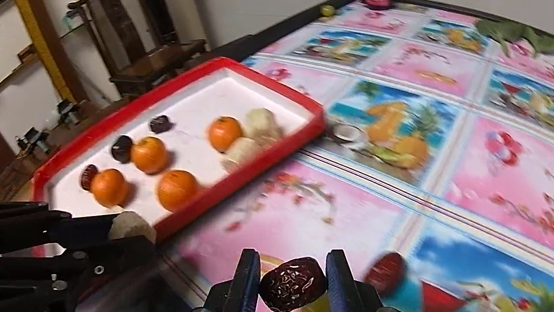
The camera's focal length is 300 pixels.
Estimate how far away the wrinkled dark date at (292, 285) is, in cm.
11.6
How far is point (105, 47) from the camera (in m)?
1.310
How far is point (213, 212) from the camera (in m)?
0.243
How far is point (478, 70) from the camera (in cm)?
33.3
